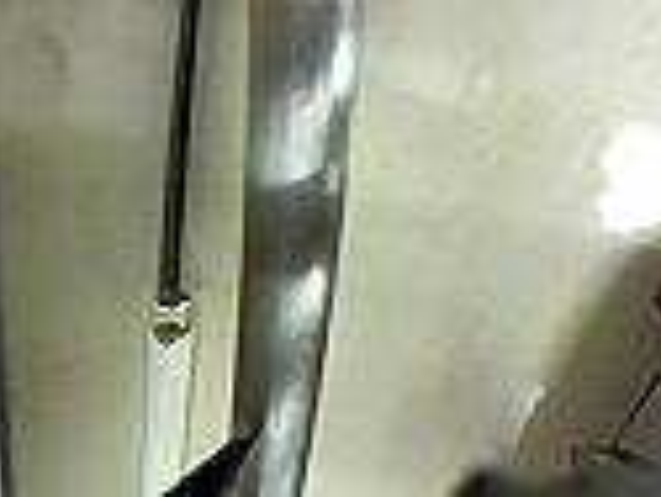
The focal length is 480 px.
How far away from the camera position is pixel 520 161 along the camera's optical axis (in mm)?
668

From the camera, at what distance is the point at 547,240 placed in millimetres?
682

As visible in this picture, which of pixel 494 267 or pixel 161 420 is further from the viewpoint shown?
pixel 161 420

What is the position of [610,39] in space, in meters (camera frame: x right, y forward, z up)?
(0.359, 0.599, 0.268)

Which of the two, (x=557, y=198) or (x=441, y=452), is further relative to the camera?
(x=441, y=452)

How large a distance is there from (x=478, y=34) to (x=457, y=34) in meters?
0.028

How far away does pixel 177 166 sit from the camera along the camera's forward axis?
0.780m

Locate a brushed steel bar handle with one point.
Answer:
(293, 224)

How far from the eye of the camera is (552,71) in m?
0.629

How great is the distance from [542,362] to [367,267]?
0.307 metres

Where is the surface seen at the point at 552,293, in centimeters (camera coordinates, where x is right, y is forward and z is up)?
(32.9, 69.5, -6.7)

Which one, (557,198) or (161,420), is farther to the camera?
(161,420)

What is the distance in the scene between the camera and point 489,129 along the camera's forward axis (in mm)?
671

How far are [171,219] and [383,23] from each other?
0.454 meters

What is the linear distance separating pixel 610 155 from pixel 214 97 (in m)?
0.556

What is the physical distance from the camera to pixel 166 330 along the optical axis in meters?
0.833

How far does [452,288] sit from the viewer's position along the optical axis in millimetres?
744

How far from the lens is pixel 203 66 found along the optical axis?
71.6 cm
